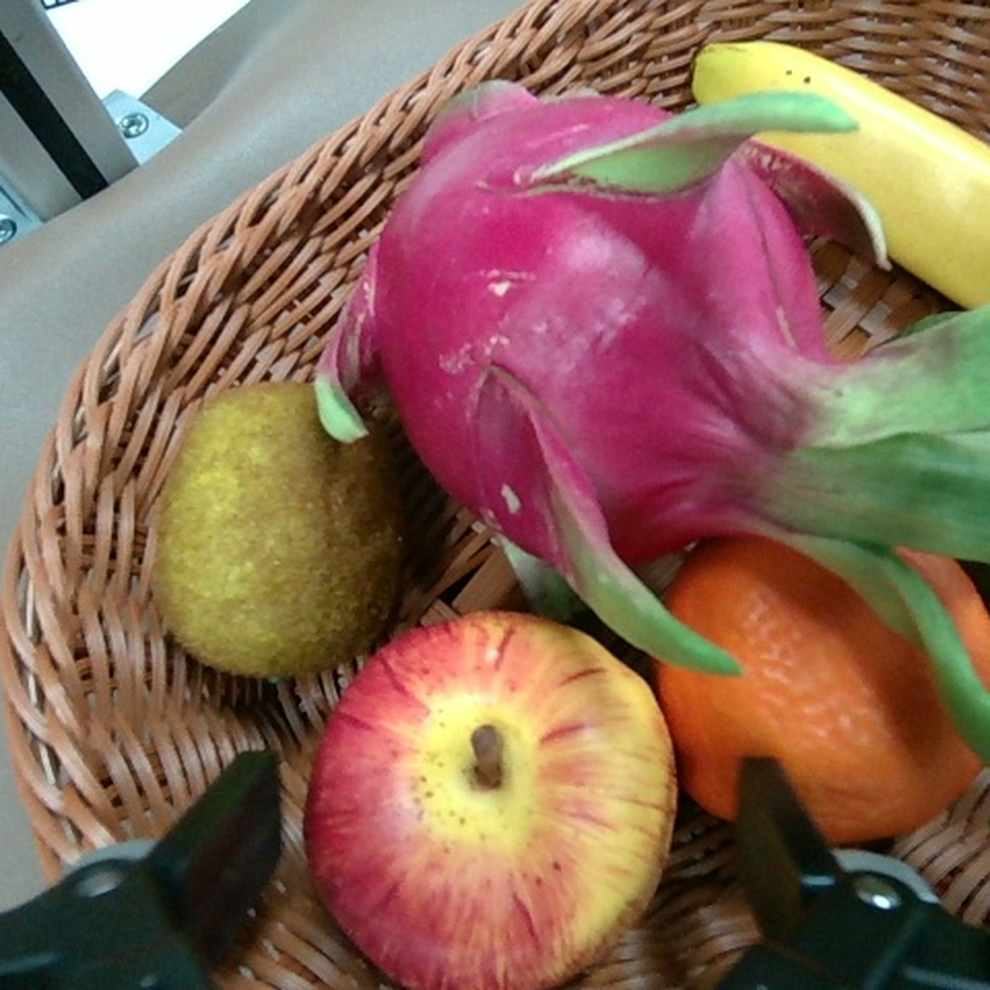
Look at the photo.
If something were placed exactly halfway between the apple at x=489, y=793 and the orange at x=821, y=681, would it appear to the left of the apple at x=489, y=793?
no

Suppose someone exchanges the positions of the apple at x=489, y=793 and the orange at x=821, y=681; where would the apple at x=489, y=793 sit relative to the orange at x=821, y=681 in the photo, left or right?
right

